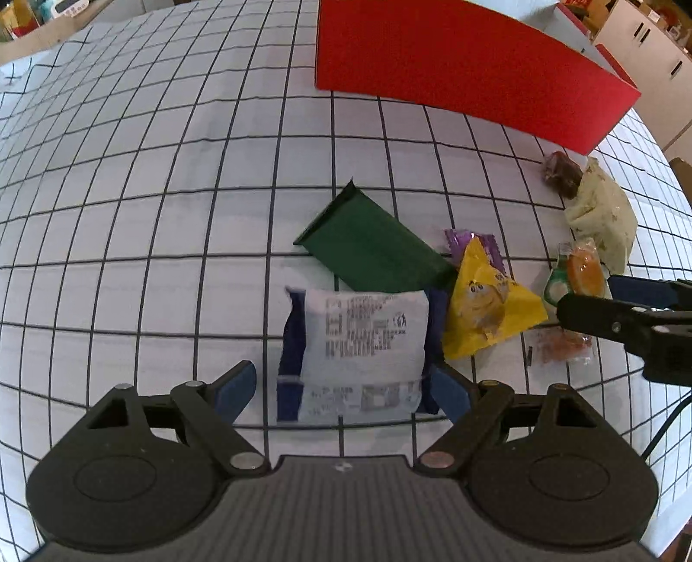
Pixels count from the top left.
The surface at (379, 235) — depth? I need it in millimeters.
~177 millimeters.
The counter at (129, 182) — depth? I need it in millimeters.
~189 millimeters.
The yellow triangular candy bag at (485, 311) — depth? I need it in millimeters.
~151 millimeters.
